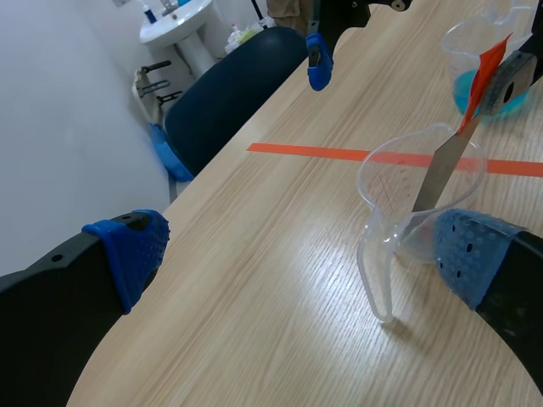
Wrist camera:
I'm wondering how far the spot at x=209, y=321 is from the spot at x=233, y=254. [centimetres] Somewhere around 8.5 cm.
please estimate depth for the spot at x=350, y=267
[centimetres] That's 32.4 cm.
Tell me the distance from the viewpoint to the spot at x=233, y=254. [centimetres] That's 40.4 cm.
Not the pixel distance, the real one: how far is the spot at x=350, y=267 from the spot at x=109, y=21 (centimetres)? Best guess: 257.4 cm.
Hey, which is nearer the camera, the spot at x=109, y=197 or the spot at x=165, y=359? That would be the spot at x=165, y=359.
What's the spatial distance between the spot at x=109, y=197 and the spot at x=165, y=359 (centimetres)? I'd say 103.4 cm.
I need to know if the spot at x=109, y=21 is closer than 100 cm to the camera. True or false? false
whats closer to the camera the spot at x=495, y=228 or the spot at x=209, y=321 I'd say the spot at x=495, y=228.
